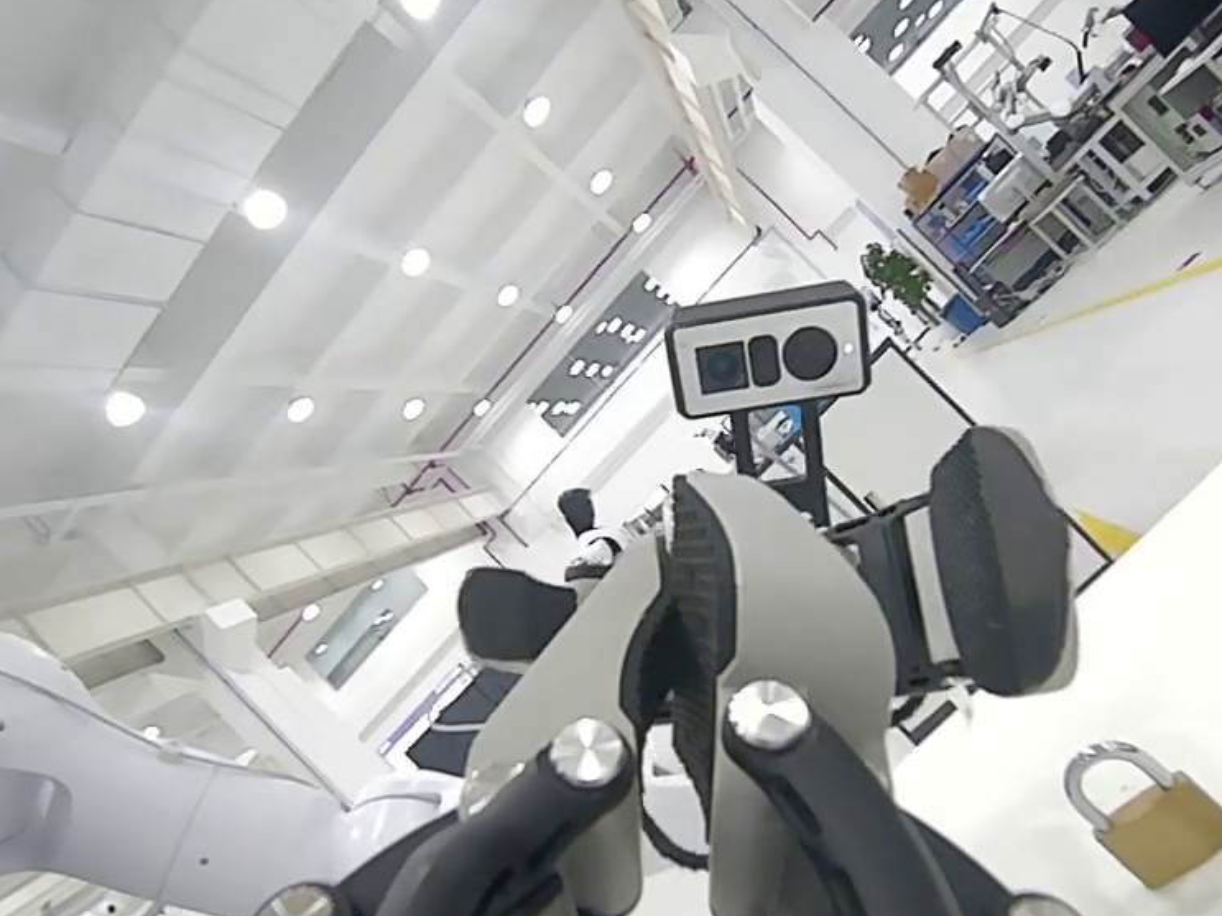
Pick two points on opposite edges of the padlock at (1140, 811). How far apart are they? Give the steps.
Actual size ≈ 4.1 cm
Edges: (1104, 848), (1181, 771)
Apparent size = √((1181 - 1104)² + (848 - 771)²) = 109 px
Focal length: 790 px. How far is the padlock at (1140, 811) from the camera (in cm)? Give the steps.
Distance from the camera = focal length × actual size / apparent size = 790 × 4.1 / 109 = 29.7 cm
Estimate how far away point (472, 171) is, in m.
5.430
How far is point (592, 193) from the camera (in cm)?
622.7
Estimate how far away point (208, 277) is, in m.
4.394
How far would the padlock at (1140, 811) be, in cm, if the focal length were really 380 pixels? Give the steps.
Distance from the camera = focal length × actual size / apparent size = 380 × 4.1 / 109 = 14.3 cm
